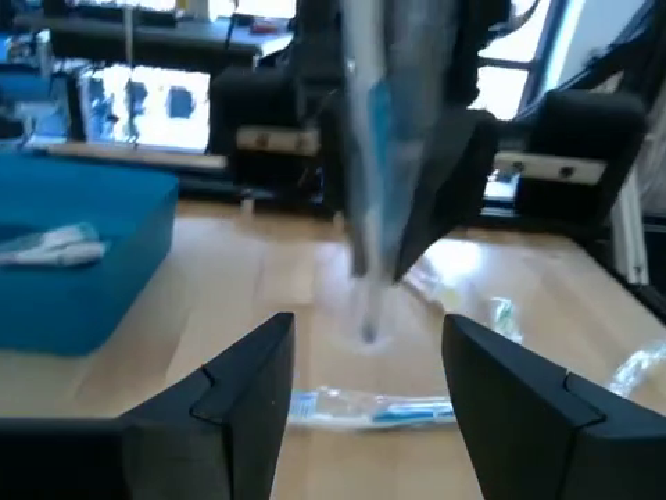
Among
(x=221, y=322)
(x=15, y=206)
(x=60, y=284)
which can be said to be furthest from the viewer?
(x=15, y=206)

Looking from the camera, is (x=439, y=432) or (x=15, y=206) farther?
(x=15, y=206)

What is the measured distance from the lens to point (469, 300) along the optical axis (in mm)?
411

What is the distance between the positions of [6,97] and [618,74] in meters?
2.851

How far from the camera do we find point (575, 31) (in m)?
2.652

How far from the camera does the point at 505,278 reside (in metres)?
0.458

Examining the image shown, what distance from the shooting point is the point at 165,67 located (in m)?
0.832

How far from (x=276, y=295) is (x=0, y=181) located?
0.290 metres

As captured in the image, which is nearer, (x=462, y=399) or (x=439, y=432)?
(x=462, y=399)

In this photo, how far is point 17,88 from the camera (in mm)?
2302

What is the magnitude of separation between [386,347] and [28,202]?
36.5 centimetres

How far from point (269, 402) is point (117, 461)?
1.80 inches

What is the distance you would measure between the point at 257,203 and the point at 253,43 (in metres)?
0.442

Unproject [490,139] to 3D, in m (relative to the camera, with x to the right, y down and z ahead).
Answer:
(0.062, -0.044, 0.179)

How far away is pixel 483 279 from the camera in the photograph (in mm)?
449

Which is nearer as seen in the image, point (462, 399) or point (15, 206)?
point (462, 399)

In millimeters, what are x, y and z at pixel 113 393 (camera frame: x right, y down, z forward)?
(-133, 87, 268)

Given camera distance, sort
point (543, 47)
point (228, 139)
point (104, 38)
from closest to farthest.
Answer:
point (228, 139) → point (104, 38) → point (543, 47)

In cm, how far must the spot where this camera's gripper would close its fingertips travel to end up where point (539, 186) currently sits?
14.1

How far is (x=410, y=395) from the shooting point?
11.68 inches

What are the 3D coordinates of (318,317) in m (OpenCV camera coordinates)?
(-0.012, 0.054, 0.362)

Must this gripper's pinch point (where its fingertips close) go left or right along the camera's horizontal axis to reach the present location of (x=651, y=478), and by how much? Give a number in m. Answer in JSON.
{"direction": "right", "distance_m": 0.025}

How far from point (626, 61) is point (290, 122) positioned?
1.426 ft

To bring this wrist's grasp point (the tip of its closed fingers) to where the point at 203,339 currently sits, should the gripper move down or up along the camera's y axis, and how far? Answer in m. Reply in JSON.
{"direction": "down", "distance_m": 0.044}

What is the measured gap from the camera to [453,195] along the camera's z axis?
0.630 feet

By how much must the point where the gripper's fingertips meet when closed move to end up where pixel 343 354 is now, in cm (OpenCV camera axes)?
(-0.1, 5.6, 21.5)

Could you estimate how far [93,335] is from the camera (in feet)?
0.951
